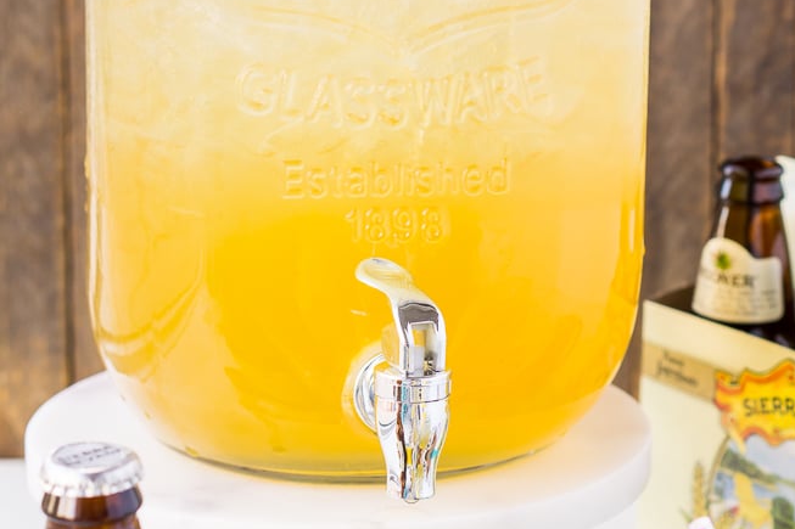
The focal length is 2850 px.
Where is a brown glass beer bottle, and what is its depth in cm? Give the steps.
Pixel: (749, 255)
Opposite edges: (744, 156), (754, 335)
Span in pixels = √((754 - 744)² + (335 - 156)²) = 179 px
Actual span ≈ 6.3 cm
Distance from the camera = focal length × actual span / span in pixels = 2850 × 6.3 / 179 = 100.3 cm
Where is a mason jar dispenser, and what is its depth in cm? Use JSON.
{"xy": [364, 6], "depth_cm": 86.1}
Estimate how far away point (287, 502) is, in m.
0.88
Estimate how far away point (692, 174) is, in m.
1.21
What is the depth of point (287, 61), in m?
0.86
